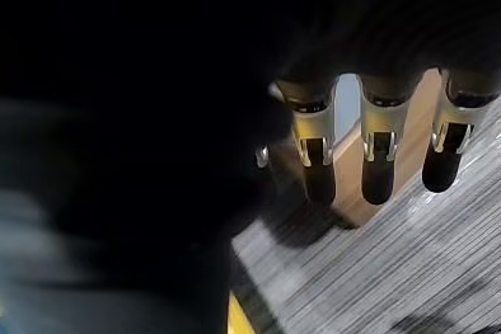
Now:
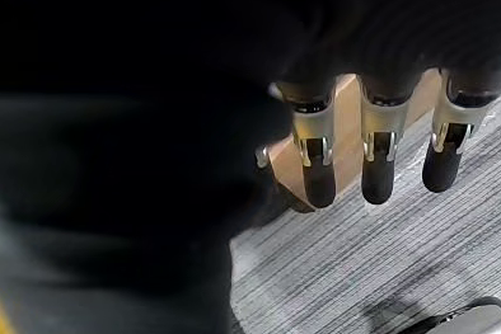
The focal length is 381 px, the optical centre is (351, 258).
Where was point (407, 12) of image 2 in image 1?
on the gripper
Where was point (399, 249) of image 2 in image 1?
[447, 260]
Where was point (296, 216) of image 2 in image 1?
[341, 233]
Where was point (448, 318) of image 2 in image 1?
out of view
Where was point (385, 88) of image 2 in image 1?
on the gripper
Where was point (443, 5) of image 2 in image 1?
on the gripper
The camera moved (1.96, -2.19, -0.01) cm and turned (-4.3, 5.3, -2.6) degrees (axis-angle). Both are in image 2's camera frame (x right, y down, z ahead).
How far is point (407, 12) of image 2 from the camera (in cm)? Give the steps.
Same point in image 1: it moves with the camera, so can't triangulate
Depth ≈ 6.3 cm
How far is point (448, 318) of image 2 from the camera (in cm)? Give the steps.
Same point in image 1: out of view, so can't triangulate
Depth ≈ 45.7 cm
